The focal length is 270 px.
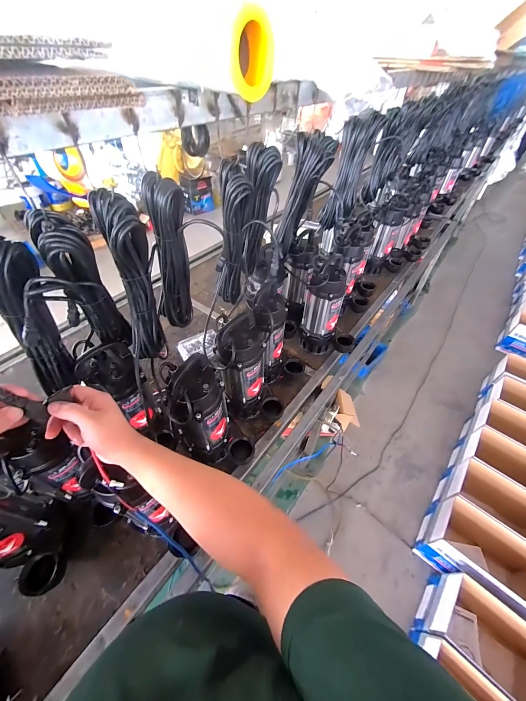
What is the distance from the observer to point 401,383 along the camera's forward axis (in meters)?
1.968

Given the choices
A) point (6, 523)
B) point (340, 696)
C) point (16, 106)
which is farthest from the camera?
point (6, 523)

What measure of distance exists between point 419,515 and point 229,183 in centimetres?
173.0

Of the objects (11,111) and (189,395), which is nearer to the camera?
(11,111)

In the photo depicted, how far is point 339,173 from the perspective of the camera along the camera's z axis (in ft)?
3.269

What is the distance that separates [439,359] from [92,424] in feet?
7.865

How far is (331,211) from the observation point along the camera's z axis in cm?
107.1

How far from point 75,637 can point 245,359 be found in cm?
68.6

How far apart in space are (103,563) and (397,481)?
4.904ft

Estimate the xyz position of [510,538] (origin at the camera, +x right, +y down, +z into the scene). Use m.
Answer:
(1.089, 0.826, 1.187)

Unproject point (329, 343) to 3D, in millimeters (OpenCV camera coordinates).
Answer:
(268, -27, 1081)

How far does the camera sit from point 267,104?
65.3 cm

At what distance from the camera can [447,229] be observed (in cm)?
195.4

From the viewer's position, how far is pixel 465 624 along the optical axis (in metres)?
1.099

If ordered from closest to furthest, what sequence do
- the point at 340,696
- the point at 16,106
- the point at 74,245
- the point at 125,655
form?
the point at 340,696 < the point at 16,106 < the point at 125,655 < the point at 74,245

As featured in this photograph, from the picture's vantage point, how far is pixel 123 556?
2.163 feet

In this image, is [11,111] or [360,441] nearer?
[11,111]

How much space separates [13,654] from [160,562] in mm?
296

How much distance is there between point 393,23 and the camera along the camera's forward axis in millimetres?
1719

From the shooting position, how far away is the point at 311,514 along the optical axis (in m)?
1.422

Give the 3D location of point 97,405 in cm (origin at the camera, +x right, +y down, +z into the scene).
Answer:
(-24.7, 8.2, 40.3)

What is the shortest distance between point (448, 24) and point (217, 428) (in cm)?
260.1
